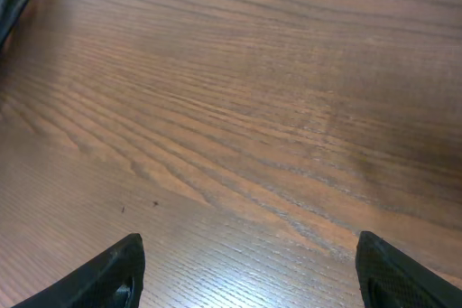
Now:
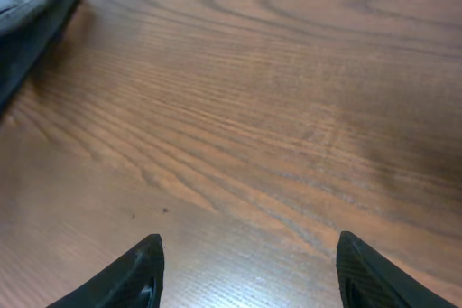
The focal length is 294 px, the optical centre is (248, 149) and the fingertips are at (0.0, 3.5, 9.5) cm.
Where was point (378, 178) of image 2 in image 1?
[377, 168]
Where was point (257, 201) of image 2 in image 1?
[251, 193]
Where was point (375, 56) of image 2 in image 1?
[374, 39]
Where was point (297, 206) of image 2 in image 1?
[292, 198]
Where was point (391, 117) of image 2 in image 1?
[390, 104]
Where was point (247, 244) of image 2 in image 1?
[241, 237]
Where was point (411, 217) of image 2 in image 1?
[413, 208]
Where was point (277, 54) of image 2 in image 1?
[271, 39]
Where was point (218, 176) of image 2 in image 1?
[210, 167]
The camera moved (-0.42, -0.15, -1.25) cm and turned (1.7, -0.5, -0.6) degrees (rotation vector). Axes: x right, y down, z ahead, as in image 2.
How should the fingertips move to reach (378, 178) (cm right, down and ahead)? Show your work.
Same point in image 1: (377, 168)
Lens distortion: small
Without the rotation = (377, 168) rotated by (-1.7, 0.5, 0.6) degrees = (380, 178)
Disparity in x = 380 - 378 = 2 px, too small to triangulate
Depth ≈ 23.9 cm
Right of the camera = (x - centre x) × depth / focal length = (378 - 248) × 23.9 / 294 = 10.6 cm
Down from the camera = (y - centre y) × depth / focal length = (178 - 149) × 23.9 / 294 = 2.4 cm
From the fingertips = (right, down, depth) - fingertips = (10.6, 2.4, 23.9) - (0.0, 3.5, 9.5) = (10.6, -1.1, 14.4) cm
Would closing now pinch that exact spot? no
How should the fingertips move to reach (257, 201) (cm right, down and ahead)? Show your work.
Same point in image 1: (251, 193)
Lens distortion: small
Without the rotation = (251, 193) rotated by (-1.7, 0.5, 0.6) degrees = (253, 202)
Disparity in x = 253 - 257 = -4 px, too small to triangulate
Depth ≈ 26.6 cm
Right of the camera = (x - centre x) × depth / focal length = (257 - 248) × 26.6 / 294 = 0.8 cm
Down from the camera = (y - centre y) × depth / focal length = (201 - 149) × 26.6 / 294 = 4.7 cm
From the fingertips = (right, down, depth) - fingertips = (0.8, 4.7, 26.6) - (0.0, 3.5, 9.5) = (0.8, 1.2, 17.1) cm
Would closing now pinch that exact spot? no
